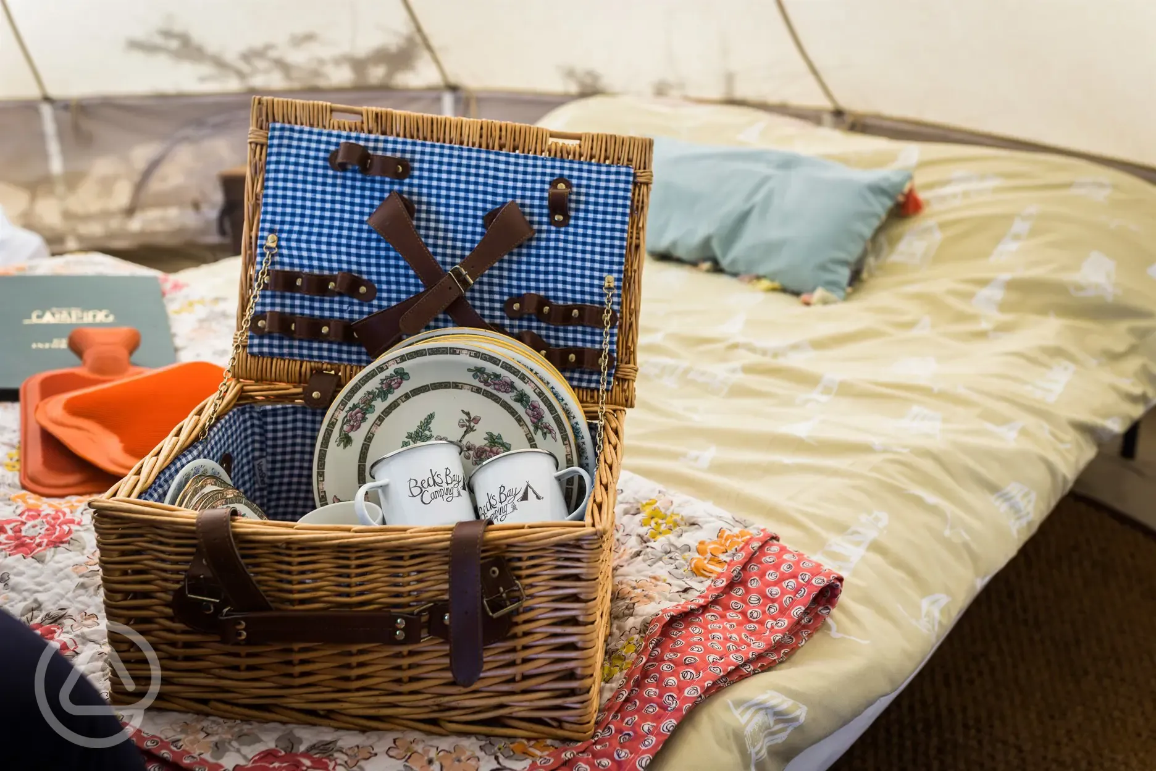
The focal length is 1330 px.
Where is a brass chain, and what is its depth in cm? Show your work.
Position in the image: (242, 332)
Opposite edges: (202, 438), (276, 235)
Span in the image = √((276 − 202)² + (438 − 235)²) = 216 px
True span ≈ 21.7 cm
Distance = focal length × true span / span in the image = 1330 × 21.7 / 216 = 133.6 cm
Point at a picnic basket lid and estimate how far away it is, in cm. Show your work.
Position in the image: (442, 225)
Opposite edges: (244, 212), (643, 236)
Span in the image = √((643 − 244)² + (236 − 212)²) = 400 px
True span ≈ 40.2 cm
Distance = focal length × true span / span in the image = 1330 × 40.2 / 400 = 133.7 cm
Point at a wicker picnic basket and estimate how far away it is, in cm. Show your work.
Position in the image: (375, 555)
Opposite edges: (296, 721), (527, 130)
Span in the image = √((527 − 296)² + (721 − 130)²) = 635 px
True span ≈ 51.1 cm
Distance = focal length × true span / span in the image = 1330 × 51.1 / 635 = 107.0 cm
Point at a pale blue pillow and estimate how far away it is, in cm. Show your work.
Position in the image: (767, 212)
Opposite edges: (651, 200), (880, 223)
Span in the image = √((880 − 651)² + (223 − 200)²) = 230 px
True span ≈ 37.4 cm
Distance = focal length × true span / span in the image = 1330 × 37.4 / 230 = 216.3 cm
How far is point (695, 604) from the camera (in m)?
1.23
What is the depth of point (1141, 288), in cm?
193.2
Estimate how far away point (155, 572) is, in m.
1.07
